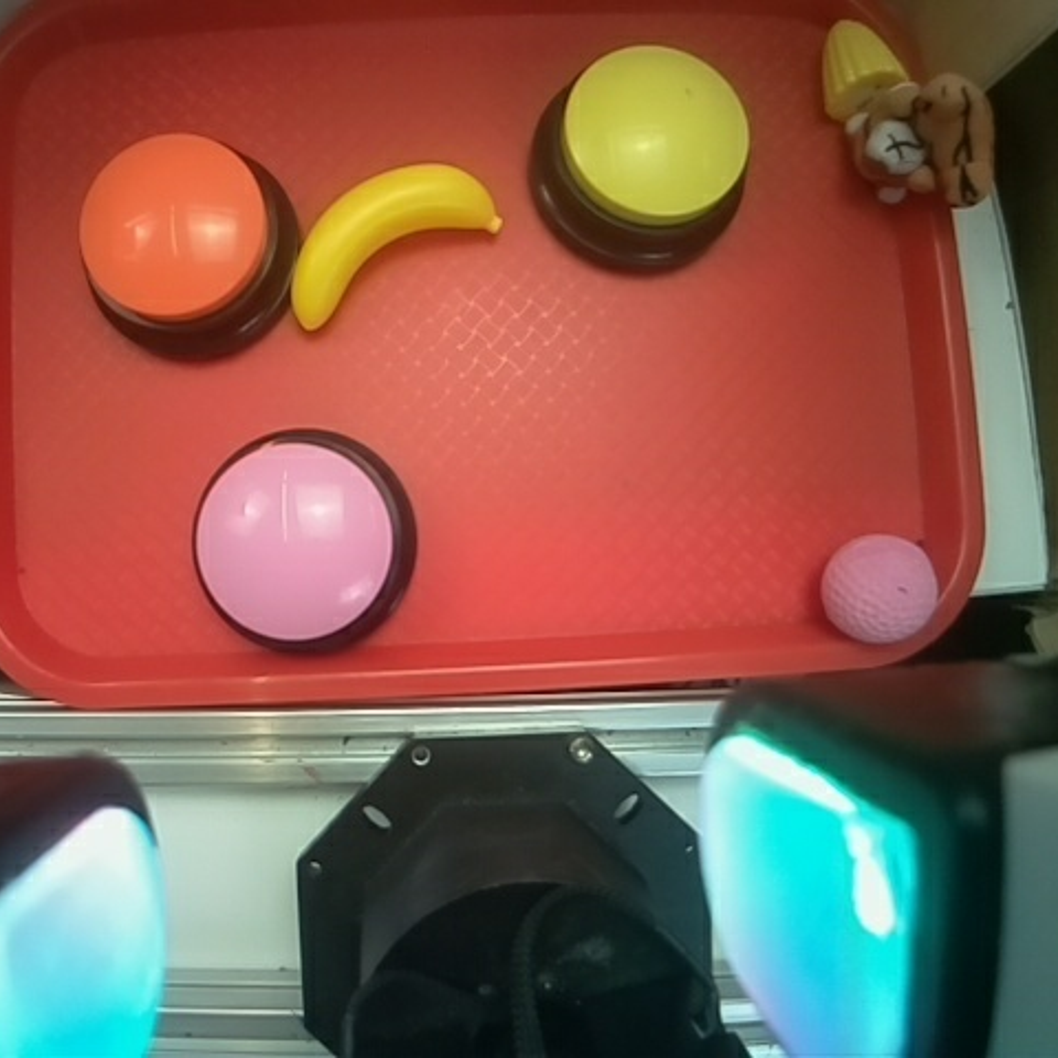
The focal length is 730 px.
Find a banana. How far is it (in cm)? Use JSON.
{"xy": [380, 228], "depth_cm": 27.2}
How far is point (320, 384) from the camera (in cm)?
28.8
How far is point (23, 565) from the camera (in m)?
0.282
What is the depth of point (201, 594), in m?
0.283
